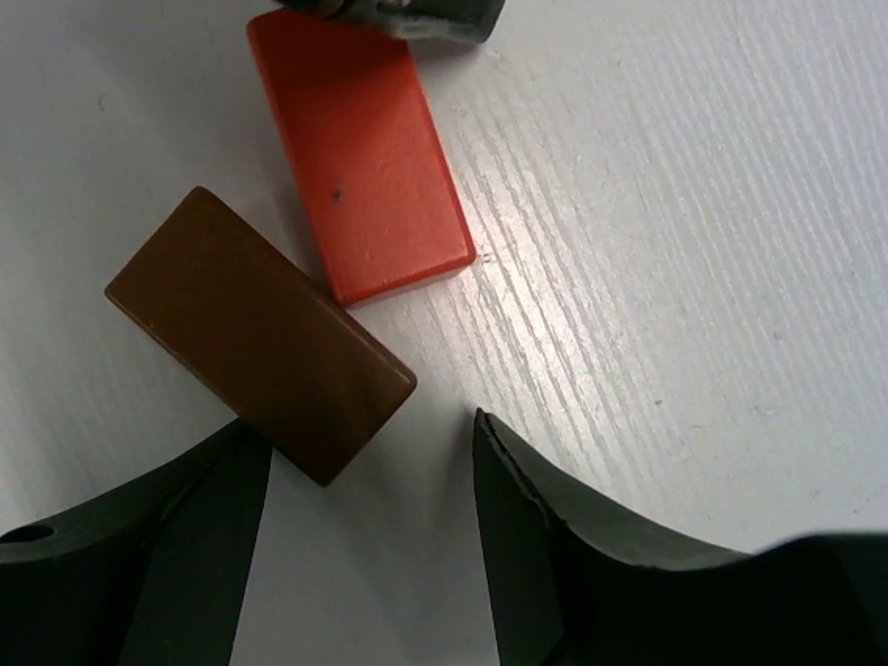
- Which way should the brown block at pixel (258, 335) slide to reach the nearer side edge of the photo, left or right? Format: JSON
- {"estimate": "left"}
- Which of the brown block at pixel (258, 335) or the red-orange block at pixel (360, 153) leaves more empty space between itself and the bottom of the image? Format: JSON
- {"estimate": "the red-orange block"}
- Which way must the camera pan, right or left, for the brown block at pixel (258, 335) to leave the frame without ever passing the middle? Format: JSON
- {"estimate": "right"}
